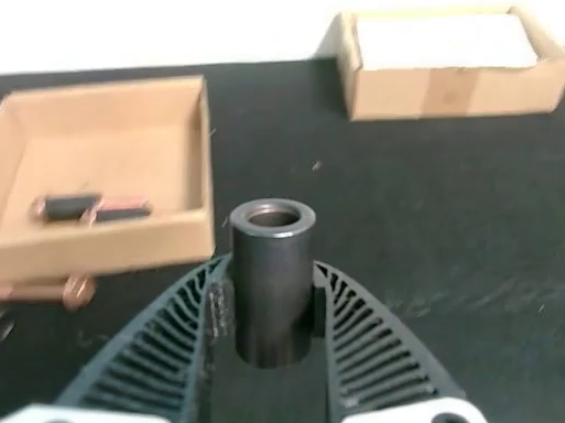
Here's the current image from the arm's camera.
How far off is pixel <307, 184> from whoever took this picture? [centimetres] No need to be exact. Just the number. 38
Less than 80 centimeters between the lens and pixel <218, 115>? yep
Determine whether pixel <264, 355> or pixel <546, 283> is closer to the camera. pixel <264, 355>
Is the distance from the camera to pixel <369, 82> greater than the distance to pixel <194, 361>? yep
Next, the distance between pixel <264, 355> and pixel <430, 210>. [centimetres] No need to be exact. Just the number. 26
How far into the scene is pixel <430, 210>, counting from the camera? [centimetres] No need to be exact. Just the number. 36
